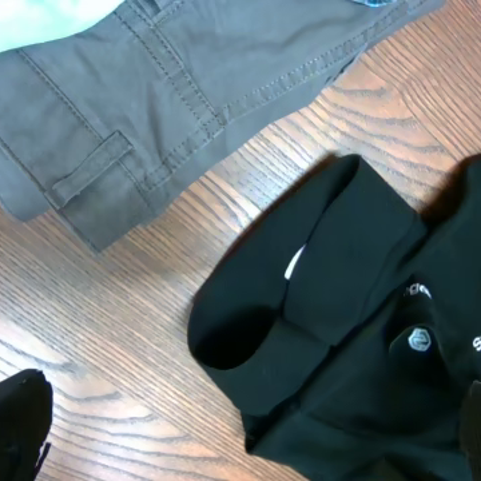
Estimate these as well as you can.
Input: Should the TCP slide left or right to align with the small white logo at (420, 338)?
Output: That's right.
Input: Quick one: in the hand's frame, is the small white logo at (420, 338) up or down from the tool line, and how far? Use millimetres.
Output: It's 126 mm down in the gripper's frame.
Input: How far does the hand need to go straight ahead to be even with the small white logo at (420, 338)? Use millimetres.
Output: Looks like 177 mm.
